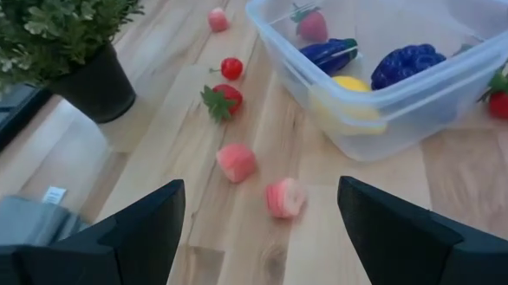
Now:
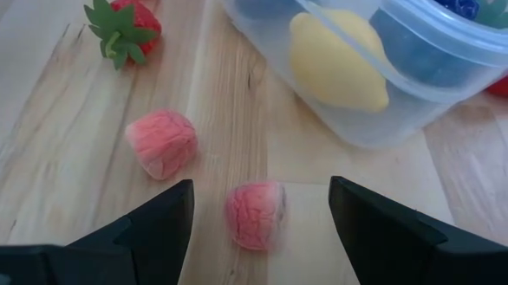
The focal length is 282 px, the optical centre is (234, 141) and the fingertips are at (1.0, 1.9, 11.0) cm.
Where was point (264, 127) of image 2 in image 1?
[300, 152]
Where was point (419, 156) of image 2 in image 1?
[414, 167]
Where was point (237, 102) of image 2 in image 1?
[284, 138]
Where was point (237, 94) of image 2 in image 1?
[285, 133]
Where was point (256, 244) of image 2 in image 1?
[279, 214]
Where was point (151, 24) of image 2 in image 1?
[234, 97]
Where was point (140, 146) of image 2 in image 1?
[223, 163]
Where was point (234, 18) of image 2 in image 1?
[287, 87]
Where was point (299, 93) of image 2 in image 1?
[323, 130]
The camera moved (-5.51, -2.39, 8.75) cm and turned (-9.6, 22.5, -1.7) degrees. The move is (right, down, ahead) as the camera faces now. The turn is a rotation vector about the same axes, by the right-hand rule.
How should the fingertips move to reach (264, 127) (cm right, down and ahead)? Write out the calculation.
In image 1: (300, 152)
Lens distortion: small
Corrected for the turn = (300, 152) rotated by (9.6, -22.5, 1.7) degrees = (188, 104)
Parallax in x = 188 - 264 = -76 px
Pixels from centre = 188 - 234 = -46 px
Depth = (focal length * move right - pixels from centre * move ahead) / parallax = (282 * (-5.51) - (-46) * 8.75) / (-76) = (-1553.82 - (-402.5)) / (-76) = -1151.32 / (-76) = 15.1 cm
Right of the camera = (x - centre x) * depth / focal length = (264 - 234) * 15.1 / 282 = 1.6 cm
Down from the camera = (y - centre y) * depth / focal length = (127 - 141) * 15.1 / 282 = -0.7 cm
Offset = (right, down, depth) - fingertips = (1.6, -0.7, 15.1) - (1.0, 1.9, 11.0) = (0.6, -2.6, 4.1) cm
Would closing now pinch that exact spot? no
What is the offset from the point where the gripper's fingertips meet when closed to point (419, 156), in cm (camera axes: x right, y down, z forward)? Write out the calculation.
In image 1: (414, 167)
Lens distortion: small
Corrected for the turn = (414, 167) rotated by (9.6, -22.5, 1.7) degrees = (284, 122)
Parallax in x = 284 - 419 = -135 px
Pixels from centre = 284 - 234 = 50 px
Depth = (focal length * move right - pixels from centre * move ahead) / parallax = (282 * (-5.51) - 50 * 8.75) / (-135) = (-1553.82 - 437.5) / (-135) = -1991.32 / (-135) = 14.8 cm
Right of the camera ~ 9.9 cm
Down from the camera ~ 0.8 cm
Offset = (right, down, depth) - fingertips = (9.9, 0.8, 14.8) - (1.0, 1.9, 11.0) = (8.9, -1.1, 3.8) cm
Would closing now pinch that exact spot? no
